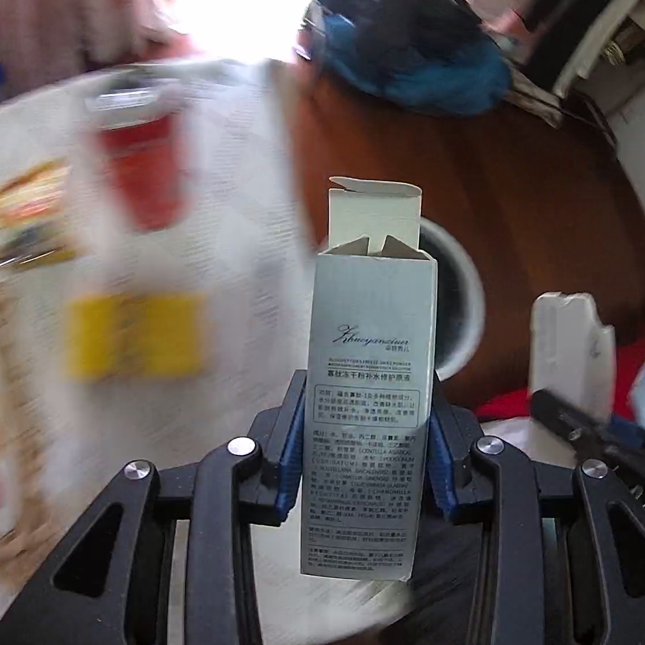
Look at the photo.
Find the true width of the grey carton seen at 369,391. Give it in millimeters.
About 34 millimeters.
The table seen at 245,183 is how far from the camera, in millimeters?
About 281 millimeters.
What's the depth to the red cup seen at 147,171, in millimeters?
About 180 millimeters.
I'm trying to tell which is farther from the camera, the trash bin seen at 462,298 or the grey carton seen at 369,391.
The trash bin.
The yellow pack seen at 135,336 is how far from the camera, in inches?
About 8.4 inches.
